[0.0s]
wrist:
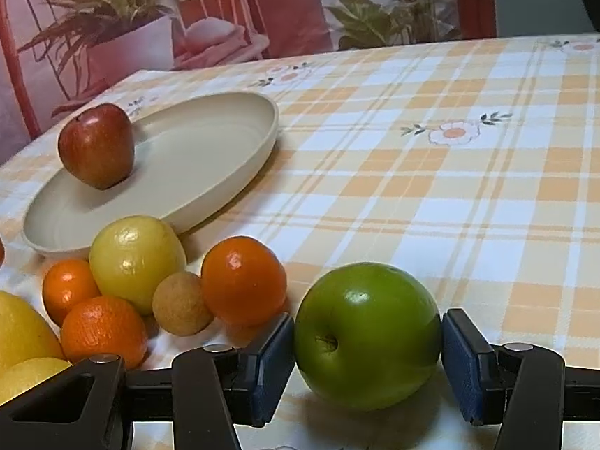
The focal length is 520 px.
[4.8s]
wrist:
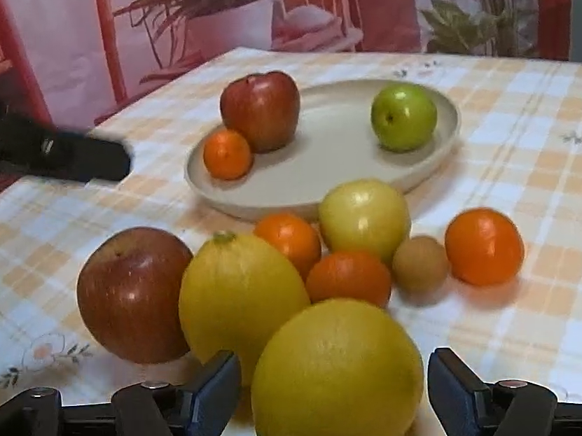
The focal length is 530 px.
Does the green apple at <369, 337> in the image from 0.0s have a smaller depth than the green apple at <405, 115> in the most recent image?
Yep
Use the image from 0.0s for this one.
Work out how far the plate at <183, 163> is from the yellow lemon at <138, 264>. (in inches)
About 6.1 in
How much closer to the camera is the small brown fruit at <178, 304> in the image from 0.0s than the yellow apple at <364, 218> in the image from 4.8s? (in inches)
1.7 in
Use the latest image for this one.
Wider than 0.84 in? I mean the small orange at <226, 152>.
Yep
